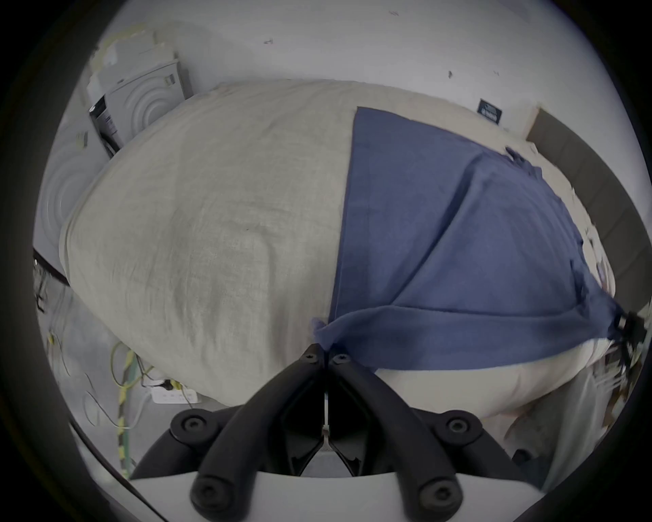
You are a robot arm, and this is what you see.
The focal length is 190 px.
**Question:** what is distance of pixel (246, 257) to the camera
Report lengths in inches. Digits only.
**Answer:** 5.7

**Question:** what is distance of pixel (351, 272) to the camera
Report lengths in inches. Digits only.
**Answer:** 5.8

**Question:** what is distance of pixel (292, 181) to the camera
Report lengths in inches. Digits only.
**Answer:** 7.5

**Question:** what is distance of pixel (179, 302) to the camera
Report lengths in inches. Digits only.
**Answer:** 4.9

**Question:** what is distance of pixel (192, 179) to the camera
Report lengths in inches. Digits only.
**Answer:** 7.8

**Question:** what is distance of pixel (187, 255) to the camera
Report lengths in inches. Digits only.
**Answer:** 5.7

